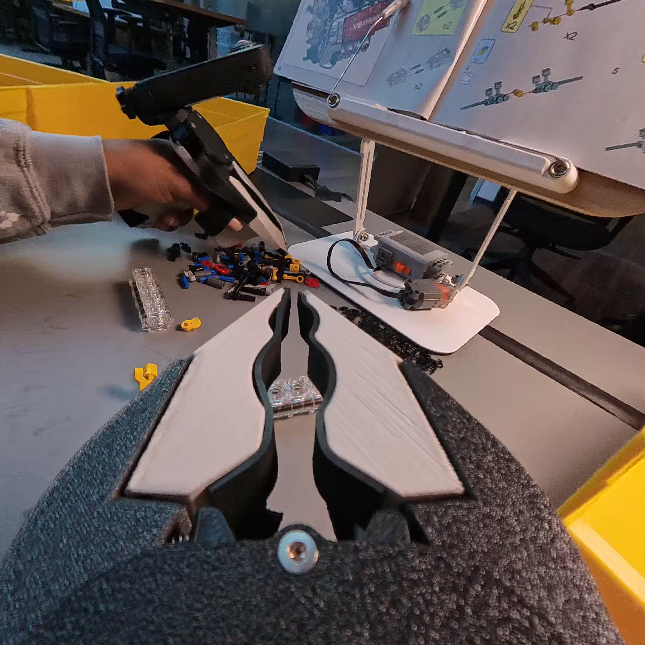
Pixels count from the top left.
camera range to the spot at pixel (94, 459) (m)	0.065
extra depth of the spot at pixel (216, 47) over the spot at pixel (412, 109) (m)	4.495
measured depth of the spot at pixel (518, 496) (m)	0.066
